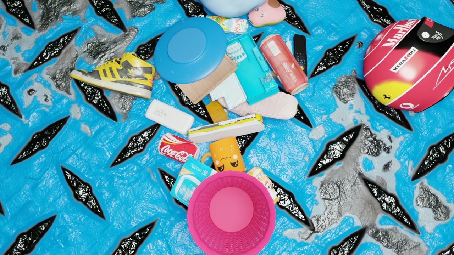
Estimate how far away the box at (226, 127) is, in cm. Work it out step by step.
Edge pixels: (188, 137), (263, 121)
True size across the line of sight ≈ 20.7 cm
Apparent size = sqrt((263 - 188)^2 + (137 - 121)^2) = 77 px
Focal length ≈ 330 px
Distance = focal length * true size / apparent size = 330 * 20.7 / 77 = 88.7 cm
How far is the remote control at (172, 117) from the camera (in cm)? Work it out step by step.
Edge pixels: (148, 107), (191, 127)
True size across the line of sight ≈ 13.6 cm
Apparent size = sqrt((191 - 148)^2 + (127 - 107)^2) = 47 px
Distance = focal length * true size / apparent size = 330 * 13.6 / 47 = 95.5 cm
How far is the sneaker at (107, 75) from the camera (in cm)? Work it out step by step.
Edge pixels: (72, 70), (152, 89)
True size across the line of sight ≈ 23.5 cm
Apparent size = sqrt((152 - 72)^2 + (89 - 70)^2) = 82 px
Distance = focal length * true size / apparent size = 330 * 23.5 / 82 = 94.6 cm
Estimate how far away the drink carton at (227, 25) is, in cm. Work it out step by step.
Edge pixels: (206, 17), (247, 21)
True size across the line of sight ≈ 12.2 cm
Apparent size = sqrt((247 - 206)^2 + (21 - 17)^2) = 41 px
Distance = focal length * true size / apparent size = 330 * 12.2 / 41 = 98.2 cm
